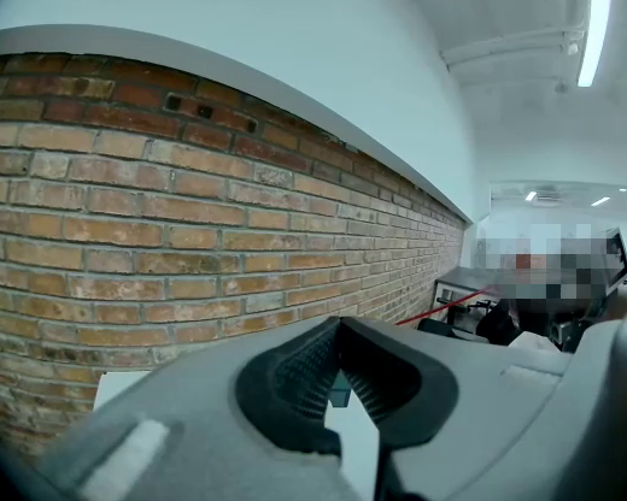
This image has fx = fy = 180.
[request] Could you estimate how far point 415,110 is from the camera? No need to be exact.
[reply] roughly 60 cm
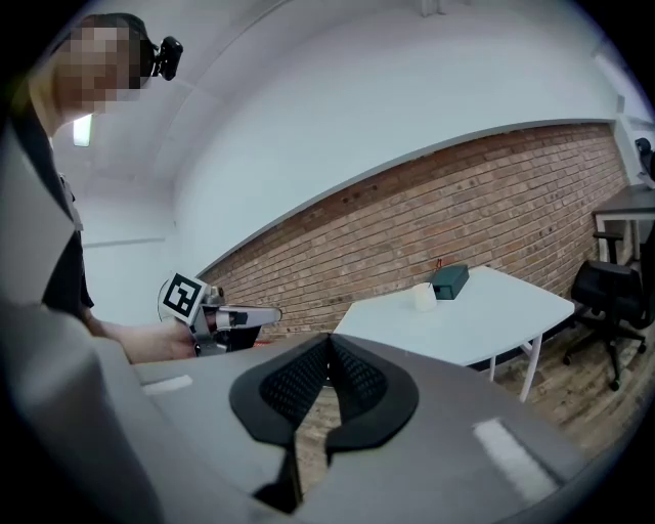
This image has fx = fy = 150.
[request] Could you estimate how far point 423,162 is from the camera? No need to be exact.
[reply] roughly 70 cm
